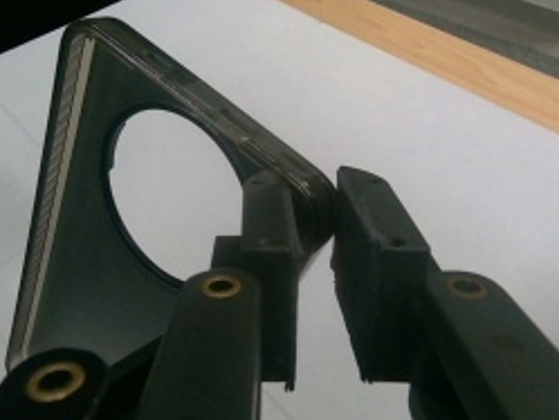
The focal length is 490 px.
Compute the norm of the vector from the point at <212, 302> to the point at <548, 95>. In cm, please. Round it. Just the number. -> 48
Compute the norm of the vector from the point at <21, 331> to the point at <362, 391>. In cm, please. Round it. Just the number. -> 17
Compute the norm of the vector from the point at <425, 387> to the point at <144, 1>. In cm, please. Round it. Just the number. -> 56
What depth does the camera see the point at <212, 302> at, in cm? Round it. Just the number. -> 7
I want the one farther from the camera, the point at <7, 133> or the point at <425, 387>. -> point at <7, 133>
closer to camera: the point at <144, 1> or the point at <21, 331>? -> point at <21, 331>
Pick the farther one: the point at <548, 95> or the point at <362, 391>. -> point at <548, 95>
